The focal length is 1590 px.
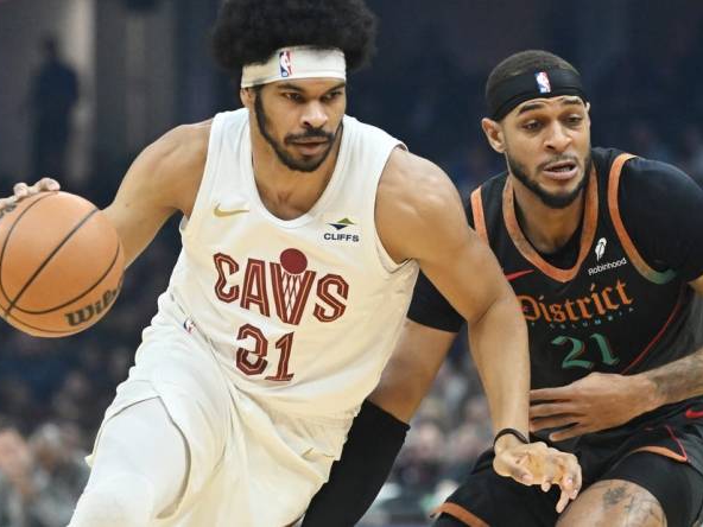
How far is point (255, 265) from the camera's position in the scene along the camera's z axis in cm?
485

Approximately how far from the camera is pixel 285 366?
4.91 m

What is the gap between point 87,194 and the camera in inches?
668

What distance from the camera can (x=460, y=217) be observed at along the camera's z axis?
4.78 meters

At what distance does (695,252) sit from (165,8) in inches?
512

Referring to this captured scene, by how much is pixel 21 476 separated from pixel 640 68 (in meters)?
8.40

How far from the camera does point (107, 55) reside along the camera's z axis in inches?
695

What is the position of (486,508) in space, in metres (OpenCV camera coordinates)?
(0.43, 0.78, 5.03)

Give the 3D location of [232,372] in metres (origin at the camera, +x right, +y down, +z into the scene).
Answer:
(-0.37, 0.34, 4.93)

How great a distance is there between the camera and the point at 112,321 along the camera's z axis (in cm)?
1581

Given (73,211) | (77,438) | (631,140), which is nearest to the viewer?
(73,211)

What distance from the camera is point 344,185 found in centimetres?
486

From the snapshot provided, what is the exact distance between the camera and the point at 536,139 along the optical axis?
497 cm

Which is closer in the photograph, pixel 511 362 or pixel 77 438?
pixel 511 362

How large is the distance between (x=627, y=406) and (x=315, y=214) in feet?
3.65

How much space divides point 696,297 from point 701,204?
36cm

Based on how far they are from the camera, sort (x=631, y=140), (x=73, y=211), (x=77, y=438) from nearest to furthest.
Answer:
(x=73, y=211), (x=77, y=438), (x=631, y=140)

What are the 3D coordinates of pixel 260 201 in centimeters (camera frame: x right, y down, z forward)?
(-28, -19, 486)

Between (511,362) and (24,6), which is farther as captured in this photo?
(24,6)

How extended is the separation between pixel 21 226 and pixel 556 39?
1329 centimetres

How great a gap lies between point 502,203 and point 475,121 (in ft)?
38.5

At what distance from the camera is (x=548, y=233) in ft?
16.7

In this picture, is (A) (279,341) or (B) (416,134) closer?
(A) (279,341)
